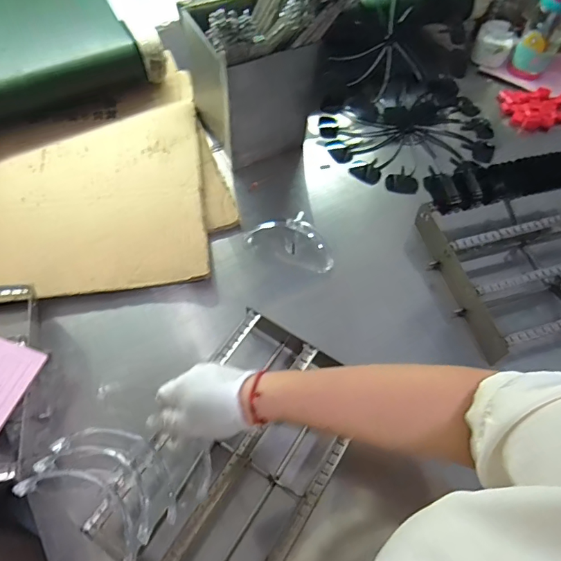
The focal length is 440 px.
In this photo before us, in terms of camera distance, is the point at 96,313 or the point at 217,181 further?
the point at 217,181

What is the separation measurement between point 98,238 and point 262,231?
0.817 feet

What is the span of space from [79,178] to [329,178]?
41.5 cm

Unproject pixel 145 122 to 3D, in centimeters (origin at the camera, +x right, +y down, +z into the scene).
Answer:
(-23.8, -28.0, 78.9)

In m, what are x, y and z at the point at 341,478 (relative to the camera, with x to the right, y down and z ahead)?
(0.088, 0.285, 0.626)

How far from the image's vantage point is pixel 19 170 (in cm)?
72.6

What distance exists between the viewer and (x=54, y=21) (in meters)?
0.773

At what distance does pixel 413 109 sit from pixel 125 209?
0.578m

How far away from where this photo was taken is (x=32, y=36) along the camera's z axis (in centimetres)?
75.8

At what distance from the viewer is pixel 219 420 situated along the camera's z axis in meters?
0.412

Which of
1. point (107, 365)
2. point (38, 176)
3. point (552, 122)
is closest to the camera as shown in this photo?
point (107, 365)

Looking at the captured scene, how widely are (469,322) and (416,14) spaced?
0.644 metres

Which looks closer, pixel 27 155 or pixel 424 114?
pixel 27 155

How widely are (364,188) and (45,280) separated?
51.6cm

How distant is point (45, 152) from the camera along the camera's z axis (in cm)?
74.4

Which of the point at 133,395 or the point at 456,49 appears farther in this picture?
the point at 456,49

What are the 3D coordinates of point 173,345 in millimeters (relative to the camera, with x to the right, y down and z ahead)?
(-160, 99, 661)

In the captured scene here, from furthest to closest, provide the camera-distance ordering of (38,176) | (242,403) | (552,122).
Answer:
(552,122) → (38,176) → (242,403)

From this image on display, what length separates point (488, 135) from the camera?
86.4 centimetres

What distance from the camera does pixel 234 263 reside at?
0.700 m

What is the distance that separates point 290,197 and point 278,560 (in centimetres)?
55.8

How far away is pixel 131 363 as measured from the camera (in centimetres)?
64.0

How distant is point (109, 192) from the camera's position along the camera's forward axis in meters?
0.717
